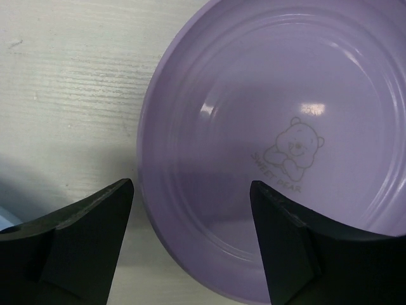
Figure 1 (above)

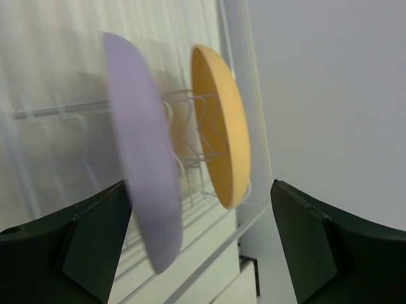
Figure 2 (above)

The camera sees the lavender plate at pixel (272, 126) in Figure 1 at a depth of 6.2 inches.
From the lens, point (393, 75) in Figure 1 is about 6.4 inches away.
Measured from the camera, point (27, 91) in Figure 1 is 5.3 inches away.
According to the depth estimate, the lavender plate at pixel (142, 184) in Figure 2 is 5.1 inches from the camera.
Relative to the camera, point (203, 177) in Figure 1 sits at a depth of 6.2 inches.
